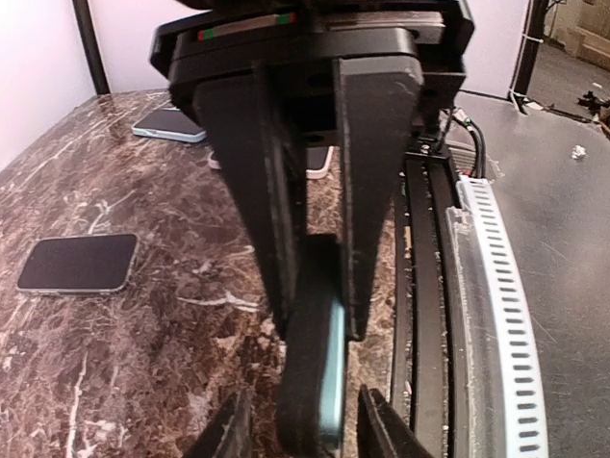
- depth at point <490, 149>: 16.9 inches
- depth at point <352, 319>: 3.5 inches
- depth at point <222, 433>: 2.6 inches
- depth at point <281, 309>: 3.6 inches
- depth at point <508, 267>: 10.9 inches
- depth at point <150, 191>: 14.6 inches
